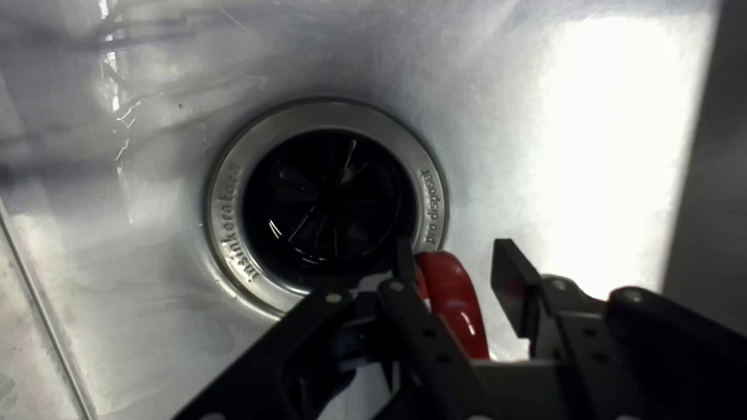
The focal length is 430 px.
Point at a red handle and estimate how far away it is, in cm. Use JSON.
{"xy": [452, 295], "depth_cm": 15.1}
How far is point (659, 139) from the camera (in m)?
0.209
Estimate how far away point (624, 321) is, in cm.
11.6
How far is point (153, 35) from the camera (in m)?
0.171
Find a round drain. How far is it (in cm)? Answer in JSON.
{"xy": [325, 188], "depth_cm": 22.4}
